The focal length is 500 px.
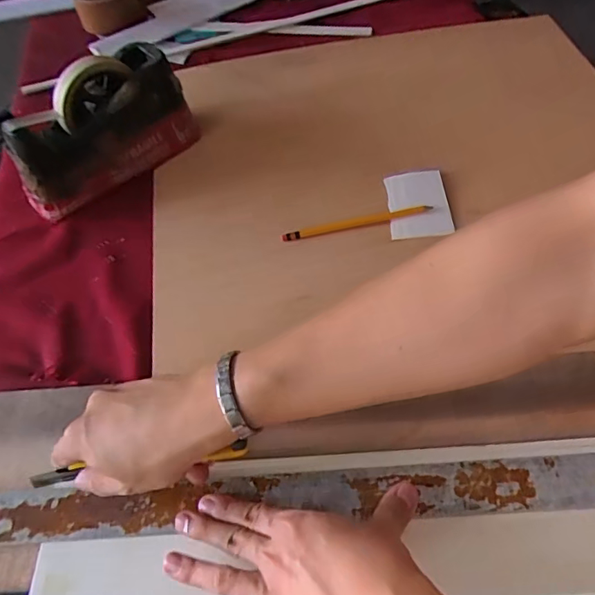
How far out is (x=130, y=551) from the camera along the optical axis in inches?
14.31

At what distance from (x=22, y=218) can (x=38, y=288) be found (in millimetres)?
110

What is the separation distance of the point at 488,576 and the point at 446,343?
0.188 m

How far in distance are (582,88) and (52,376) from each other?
35.74 inches

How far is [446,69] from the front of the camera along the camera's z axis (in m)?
0.742

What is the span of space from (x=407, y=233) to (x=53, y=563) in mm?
411

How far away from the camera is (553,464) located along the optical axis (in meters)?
0.367

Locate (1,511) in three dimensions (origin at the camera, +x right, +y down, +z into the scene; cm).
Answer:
(-22.2, 16.0, 38.3)

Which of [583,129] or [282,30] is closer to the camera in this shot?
[282,30]

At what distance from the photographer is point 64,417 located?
43.4 cm

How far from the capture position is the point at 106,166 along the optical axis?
22.42 inches

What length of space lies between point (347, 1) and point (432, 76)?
186mm

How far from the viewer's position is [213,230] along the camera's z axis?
537mm

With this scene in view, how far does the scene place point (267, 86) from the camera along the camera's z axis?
65.4 cm

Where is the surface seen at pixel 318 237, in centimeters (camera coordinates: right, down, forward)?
(2.2, -6.2, 51.8)

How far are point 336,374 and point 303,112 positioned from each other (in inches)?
17.62

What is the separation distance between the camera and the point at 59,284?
0.521 metres

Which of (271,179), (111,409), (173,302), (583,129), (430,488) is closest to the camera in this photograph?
(111,409)

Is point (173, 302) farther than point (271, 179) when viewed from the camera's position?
No

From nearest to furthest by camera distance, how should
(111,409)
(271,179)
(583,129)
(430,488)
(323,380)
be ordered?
(323,380) < (111,409) < (430,488) < (271,179) < (583,129)

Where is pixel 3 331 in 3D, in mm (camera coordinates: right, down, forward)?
(-283, 32, 489)

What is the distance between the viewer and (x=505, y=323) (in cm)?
25.0

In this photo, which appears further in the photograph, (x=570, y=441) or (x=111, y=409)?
(x=570, y=441)
